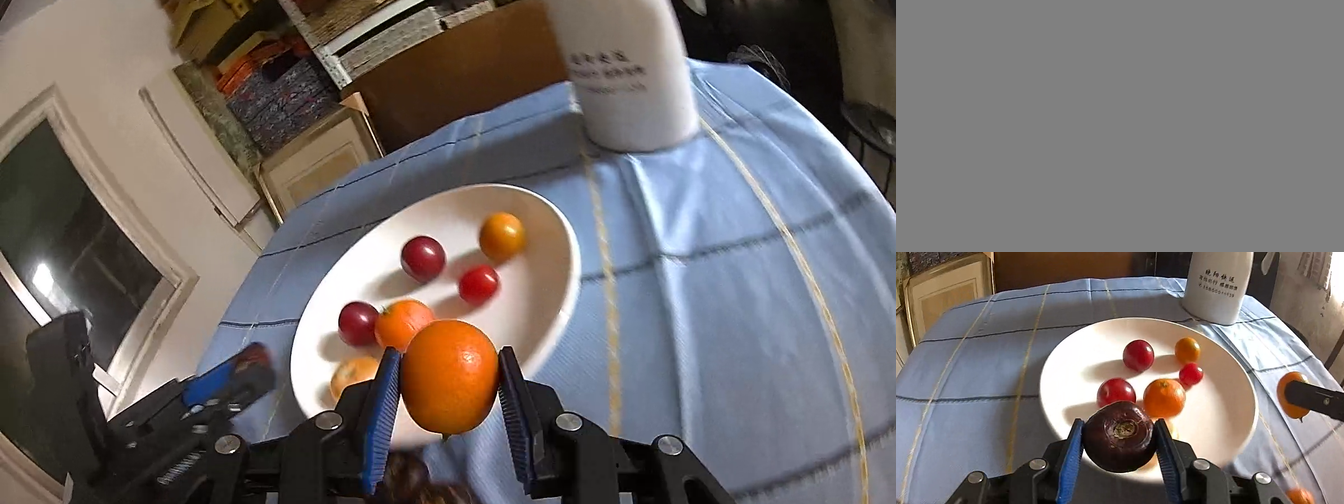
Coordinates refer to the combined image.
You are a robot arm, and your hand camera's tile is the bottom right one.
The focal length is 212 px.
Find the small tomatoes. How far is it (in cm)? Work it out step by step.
Pixel: (1137, 354)
Edge pixels: (1124, 348), (1153, 362)
Apparent size = sqrt((1153 - 1124)**2 + (362 - 348)**2) = 32 px
Actual size ~ 4.1 cm
Depth = focal length * actual size / apparent size = 212 * 4.1 / 32 = 27.2 cm
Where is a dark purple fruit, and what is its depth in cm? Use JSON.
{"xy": [1118, 441], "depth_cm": 10.5}
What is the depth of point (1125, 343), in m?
0.32
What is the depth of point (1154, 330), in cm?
33.0
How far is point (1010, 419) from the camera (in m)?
0.22
